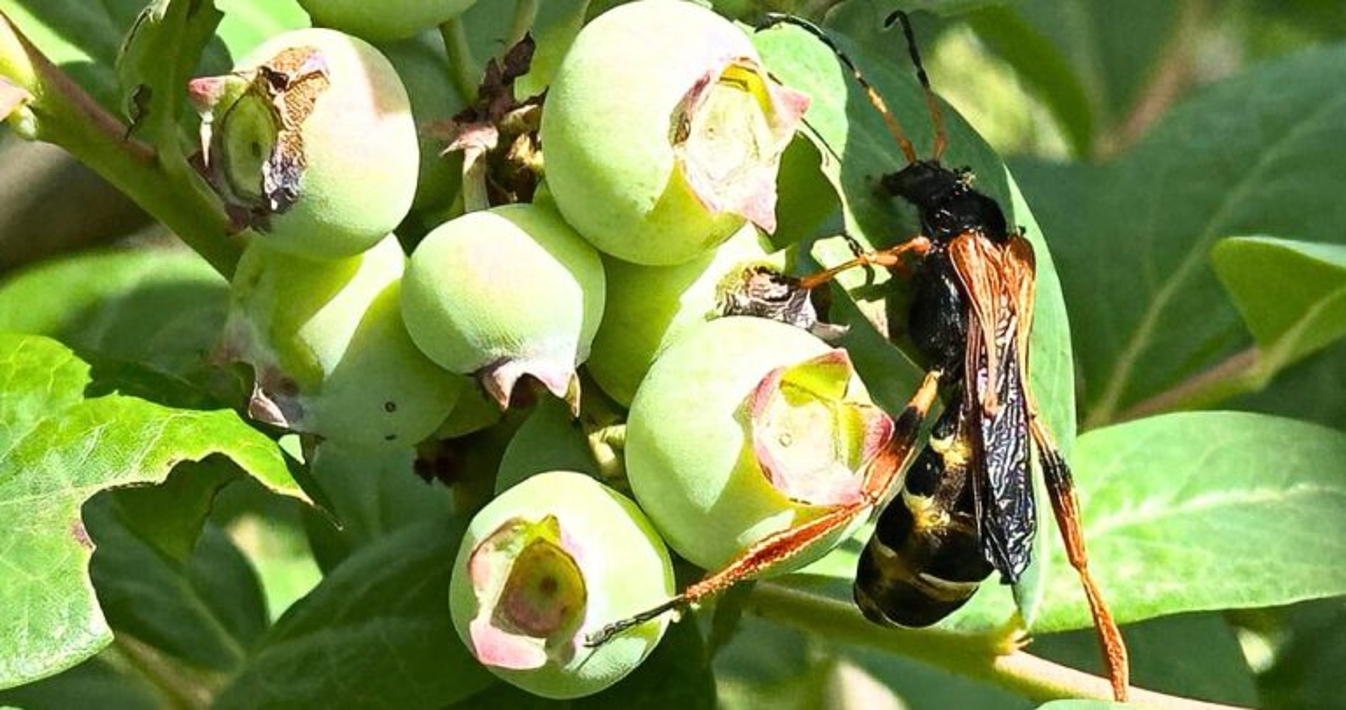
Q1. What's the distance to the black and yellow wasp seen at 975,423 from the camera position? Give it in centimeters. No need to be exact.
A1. 13 cm

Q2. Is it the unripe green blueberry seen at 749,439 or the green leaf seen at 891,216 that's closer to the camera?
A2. the unripe green blueberry

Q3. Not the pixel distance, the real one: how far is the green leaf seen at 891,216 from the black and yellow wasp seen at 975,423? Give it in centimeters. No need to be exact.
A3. 1 cm

